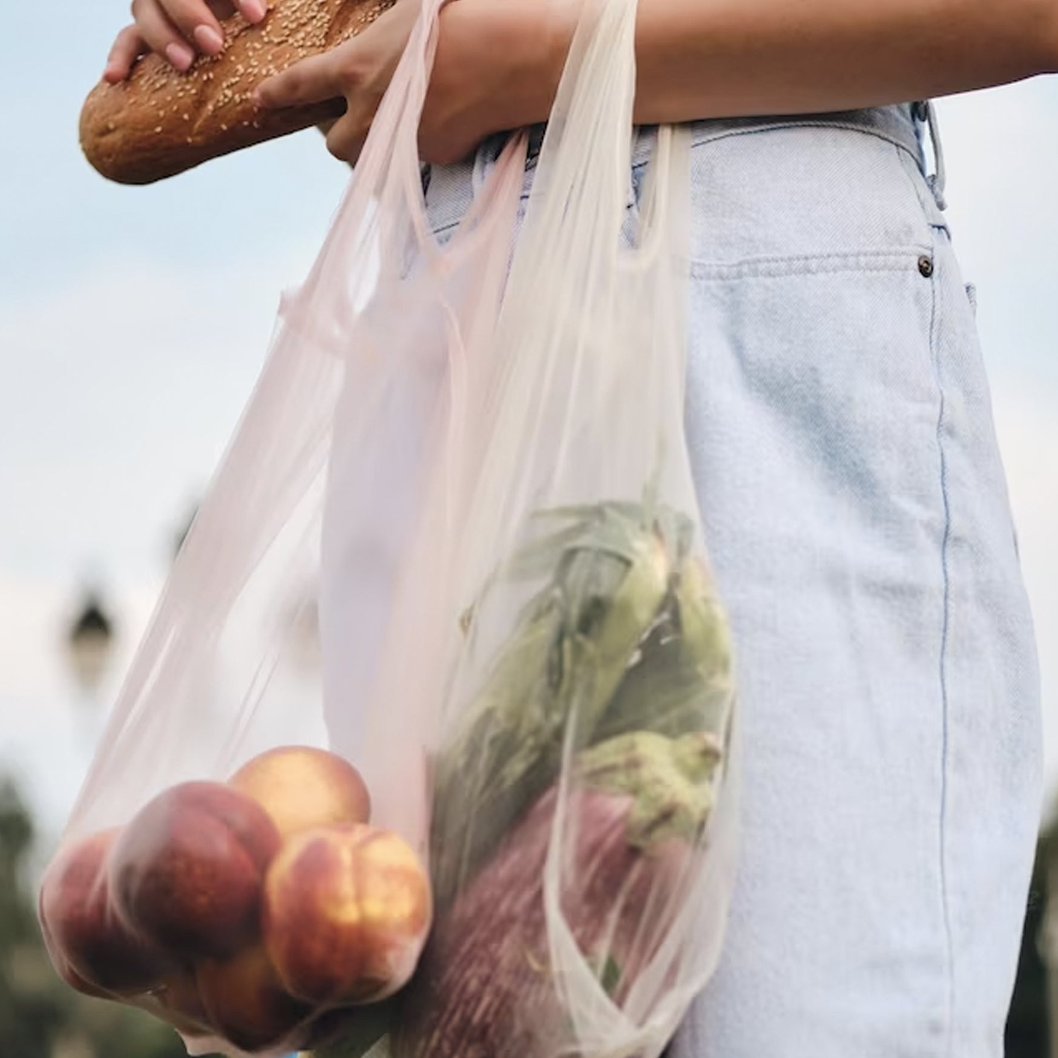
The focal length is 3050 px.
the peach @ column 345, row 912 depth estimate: 119 cm
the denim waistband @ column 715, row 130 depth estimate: 140 cm
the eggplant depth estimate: 121 cm
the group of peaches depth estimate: 121 cm
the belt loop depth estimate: 145 cm
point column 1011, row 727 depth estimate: 136 cm
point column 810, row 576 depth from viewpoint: 131 cm
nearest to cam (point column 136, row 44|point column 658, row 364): Point column 658, row 364
